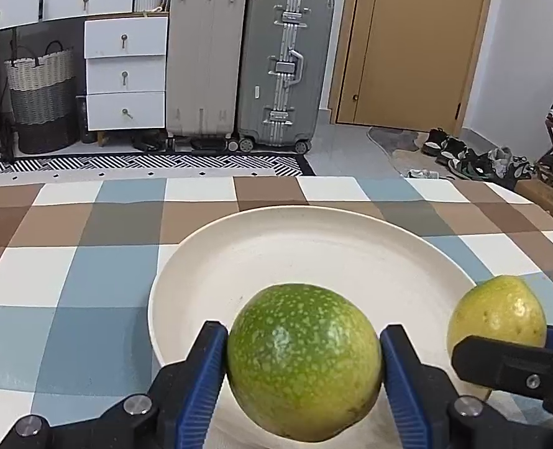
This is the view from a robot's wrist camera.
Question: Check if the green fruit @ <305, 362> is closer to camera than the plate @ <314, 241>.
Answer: Yes

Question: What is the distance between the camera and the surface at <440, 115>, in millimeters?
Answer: It's roughly 2460 mm from the lens.

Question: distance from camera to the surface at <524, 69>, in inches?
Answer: I'd estimate 74.3 in.

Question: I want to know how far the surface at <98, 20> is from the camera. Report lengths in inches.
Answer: Around 54.9 in.

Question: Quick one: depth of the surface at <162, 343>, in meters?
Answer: 0.193 m.

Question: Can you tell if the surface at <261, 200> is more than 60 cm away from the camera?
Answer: No

